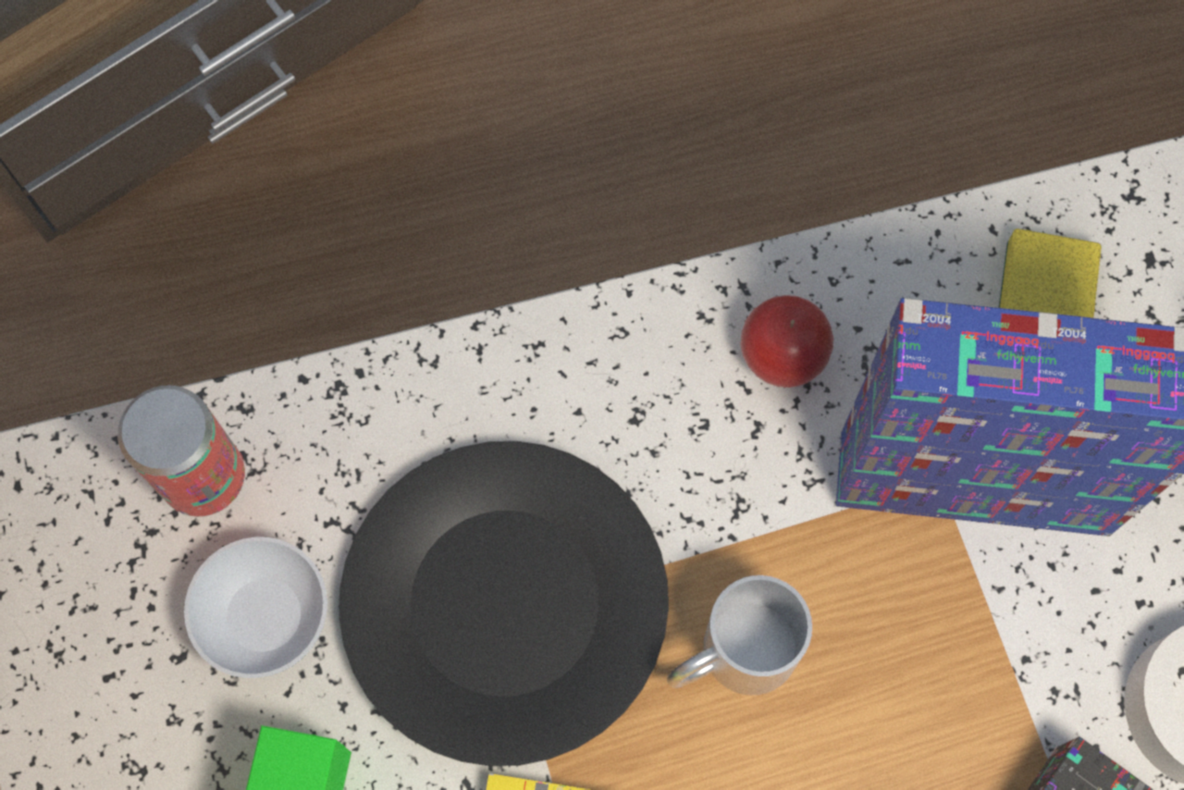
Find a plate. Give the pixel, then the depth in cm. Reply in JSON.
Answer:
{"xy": [503, 603], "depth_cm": 126.0}

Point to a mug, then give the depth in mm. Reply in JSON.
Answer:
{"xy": [751, 637], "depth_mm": 1250}

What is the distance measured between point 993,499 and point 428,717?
0.43 metres

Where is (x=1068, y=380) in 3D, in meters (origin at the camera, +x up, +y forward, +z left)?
(0.009, 1.021, -0.286)

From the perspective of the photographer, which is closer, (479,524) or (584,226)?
(479,524)

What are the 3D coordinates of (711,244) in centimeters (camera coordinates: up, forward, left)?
(19.7, 223.2, -15.7)

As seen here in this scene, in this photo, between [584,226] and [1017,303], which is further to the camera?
[584,226]

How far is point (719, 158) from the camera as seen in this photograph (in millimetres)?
2271

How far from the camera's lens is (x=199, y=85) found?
6.692 ft

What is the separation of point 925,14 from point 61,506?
1486mm

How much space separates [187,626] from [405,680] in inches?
6.36

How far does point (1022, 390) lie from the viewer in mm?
1020

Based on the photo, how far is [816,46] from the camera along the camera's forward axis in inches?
91.48

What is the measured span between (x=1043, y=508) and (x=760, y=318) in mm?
247

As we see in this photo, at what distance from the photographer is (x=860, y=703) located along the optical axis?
4.064 feet

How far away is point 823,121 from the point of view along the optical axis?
90.06 inches

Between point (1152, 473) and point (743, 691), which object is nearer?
point (1152, 473)

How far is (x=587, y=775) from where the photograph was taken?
4.015 feet

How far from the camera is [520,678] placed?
1.24m
